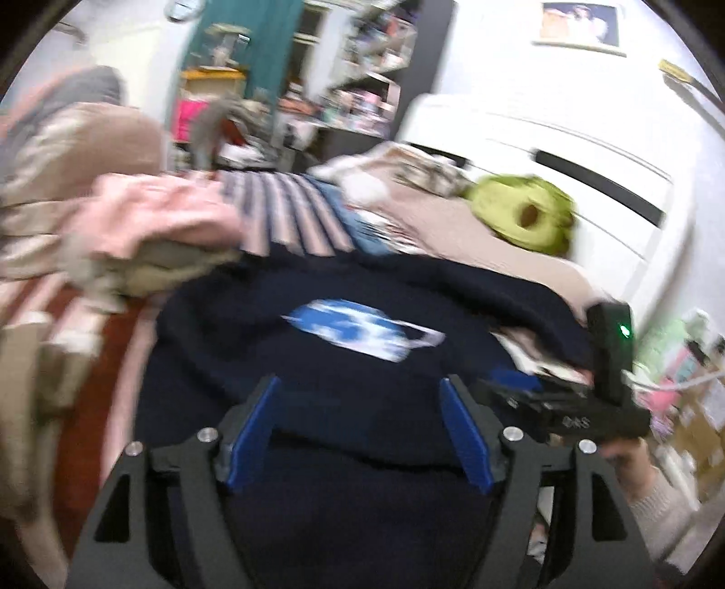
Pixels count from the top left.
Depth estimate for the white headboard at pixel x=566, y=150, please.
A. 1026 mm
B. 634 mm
B
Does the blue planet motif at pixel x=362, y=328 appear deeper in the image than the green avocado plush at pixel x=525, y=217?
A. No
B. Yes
A
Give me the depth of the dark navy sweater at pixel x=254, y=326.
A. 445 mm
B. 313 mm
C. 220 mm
B
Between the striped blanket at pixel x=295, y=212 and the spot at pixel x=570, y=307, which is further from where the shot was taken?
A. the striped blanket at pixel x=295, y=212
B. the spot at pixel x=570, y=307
A
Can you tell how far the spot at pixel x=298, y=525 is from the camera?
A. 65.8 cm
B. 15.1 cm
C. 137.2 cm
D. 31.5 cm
B
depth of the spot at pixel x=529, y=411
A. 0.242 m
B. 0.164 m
B
